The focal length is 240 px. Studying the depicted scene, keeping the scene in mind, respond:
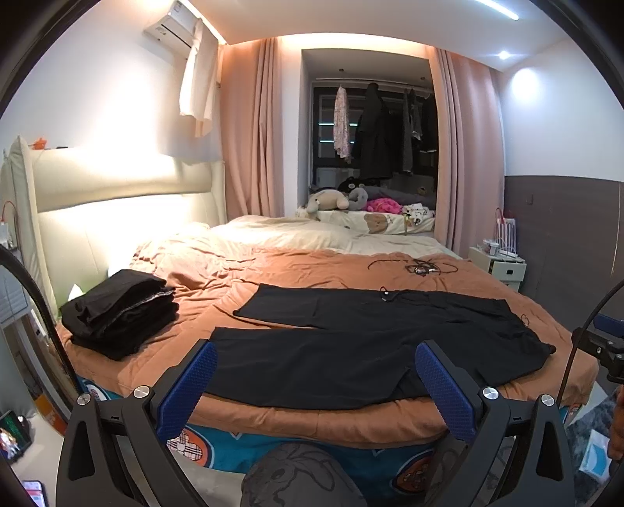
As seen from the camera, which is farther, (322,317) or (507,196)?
(507,196)

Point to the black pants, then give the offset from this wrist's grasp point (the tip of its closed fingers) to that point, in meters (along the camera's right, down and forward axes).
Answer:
(351, 351), offset (0.080, 0.132, 0.336)

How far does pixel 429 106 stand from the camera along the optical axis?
173.5 centimetres

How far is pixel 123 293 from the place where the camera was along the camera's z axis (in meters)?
0.404

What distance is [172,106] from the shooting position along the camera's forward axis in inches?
41.78

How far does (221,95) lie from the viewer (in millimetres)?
1545

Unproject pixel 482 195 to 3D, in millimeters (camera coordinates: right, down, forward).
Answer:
(1395, -605, 1547)

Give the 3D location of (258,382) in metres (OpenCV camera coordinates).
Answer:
(-0.094, 0.197, 0.381)

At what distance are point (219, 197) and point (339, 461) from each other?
6.277ft

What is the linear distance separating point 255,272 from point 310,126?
1.957 meters

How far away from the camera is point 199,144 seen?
146.6 cm

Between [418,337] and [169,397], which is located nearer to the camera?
[169,397]

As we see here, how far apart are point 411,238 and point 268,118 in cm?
144.5

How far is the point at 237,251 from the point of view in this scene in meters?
1.171

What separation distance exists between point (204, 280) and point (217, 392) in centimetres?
56.2

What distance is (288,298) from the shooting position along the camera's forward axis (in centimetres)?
75.2

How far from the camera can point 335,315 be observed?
64.8 centimetres

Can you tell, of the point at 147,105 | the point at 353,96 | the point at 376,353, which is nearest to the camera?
the point at 376,353

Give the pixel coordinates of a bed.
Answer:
(273, 269)
